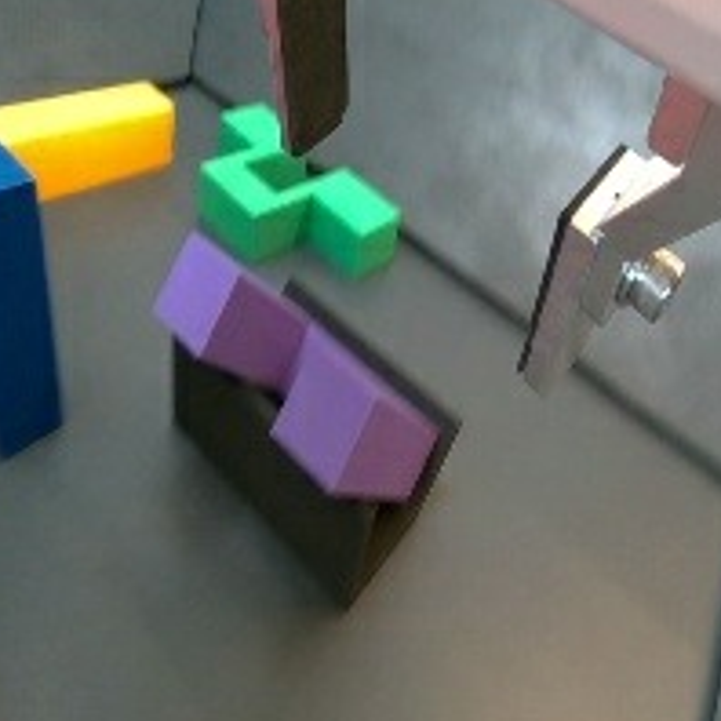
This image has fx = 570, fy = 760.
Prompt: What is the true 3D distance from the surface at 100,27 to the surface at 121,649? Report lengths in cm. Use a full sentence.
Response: The actual distance between the surface at 100,27 and the surface at 121,649 is close to 42.8 cm.

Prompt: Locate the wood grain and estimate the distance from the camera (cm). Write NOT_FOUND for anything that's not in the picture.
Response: NOT_FOUND

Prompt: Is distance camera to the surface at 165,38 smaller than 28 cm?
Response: No

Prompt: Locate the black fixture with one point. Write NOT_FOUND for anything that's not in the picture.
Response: 285,493

